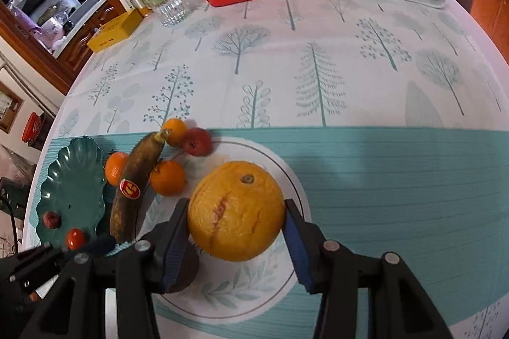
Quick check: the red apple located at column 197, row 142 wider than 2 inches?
no

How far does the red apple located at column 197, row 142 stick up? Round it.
roughly 1 inch

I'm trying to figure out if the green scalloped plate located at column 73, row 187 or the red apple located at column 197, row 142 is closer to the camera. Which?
the red apple

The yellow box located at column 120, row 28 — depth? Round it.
roughly 18 inches

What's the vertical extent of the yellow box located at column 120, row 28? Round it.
roughly 2 inches

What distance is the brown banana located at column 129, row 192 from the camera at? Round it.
roughly 9 inches

